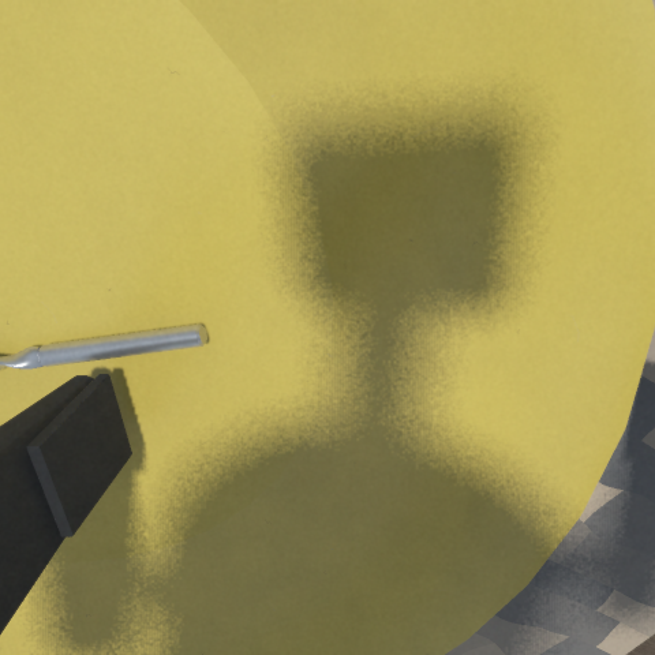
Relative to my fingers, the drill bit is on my left.
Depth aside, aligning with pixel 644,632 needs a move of 6.4 centimeters right and 7.7 centimeters down.
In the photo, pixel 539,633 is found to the right of the gripper.
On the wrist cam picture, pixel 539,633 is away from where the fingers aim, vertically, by 7.7 centimeters down.
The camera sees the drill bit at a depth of 9.3 centimeters.
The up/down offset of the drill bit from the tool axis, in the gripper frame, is 1.2 centimeters up.
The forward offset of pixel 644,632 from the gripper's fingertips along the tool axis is 1.5 centimeters.
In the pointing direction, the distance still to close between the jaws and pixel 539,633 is 1.4 centimeters.
